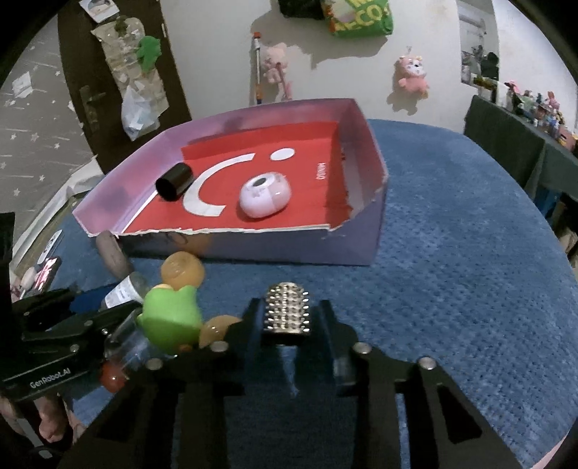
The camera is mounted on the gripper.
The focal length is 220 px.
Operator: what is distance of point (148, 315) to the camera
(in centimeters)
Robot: 10.5 cm
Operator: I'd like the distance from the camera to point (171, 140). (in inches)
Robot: 12.3 in
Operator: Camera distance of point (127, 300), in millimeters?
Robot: 132 mm
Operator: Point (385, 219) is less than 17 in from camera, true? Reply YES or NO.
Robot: YES
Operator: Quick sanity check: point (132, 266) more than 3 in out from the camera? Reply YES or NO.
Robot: YES
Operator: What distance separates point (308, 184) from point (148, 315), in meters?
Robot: 0.181 m
